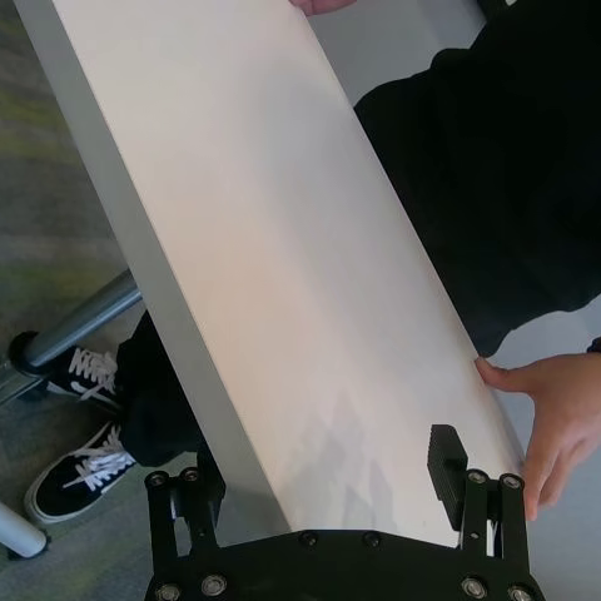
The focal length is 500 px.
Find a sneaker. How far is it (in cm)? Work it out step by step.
Pixel: (84, 475)
Opposite edges: (64, 457), (96, 500)
Apparent span = sqrt((96 - 64)**2 + (500 - 457)**2) = 54 px
Real span ~ 9.9 cm
Depth = focal length * real span / apparent span = 500 * 9.9 / 54 = 91.7 cm
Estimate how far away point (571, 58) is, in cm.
45.4
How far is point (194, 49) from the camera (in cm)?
23.6
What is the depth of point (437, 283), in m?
0.481
